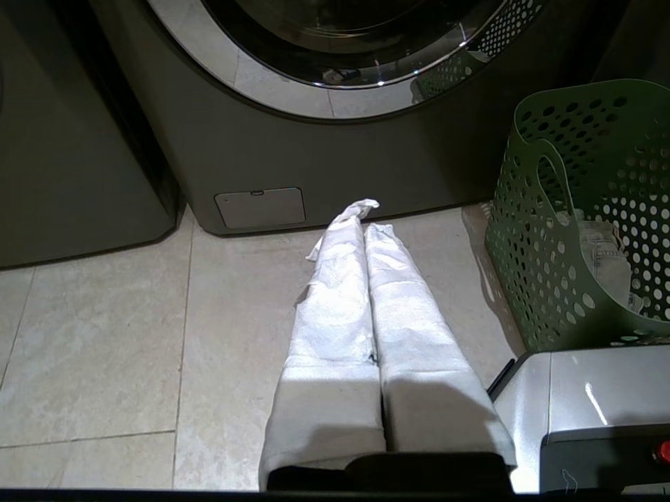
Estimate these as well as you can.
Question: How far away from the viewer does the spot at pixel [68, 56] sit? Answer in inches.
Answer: About 23.5 in

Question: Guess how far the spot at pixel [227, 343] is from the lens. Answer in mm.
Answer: About 849 mm

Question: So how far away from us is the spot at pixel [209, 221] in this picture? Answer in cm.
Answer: About 92.1 cm

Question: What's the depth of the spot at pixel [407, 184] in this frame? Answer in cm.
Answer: About 89.6 cm

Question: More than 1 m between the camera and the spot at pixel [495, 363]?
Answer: No

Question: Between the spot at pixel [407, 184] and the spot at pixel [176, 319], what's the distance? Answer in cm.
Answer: About 52.9 cm

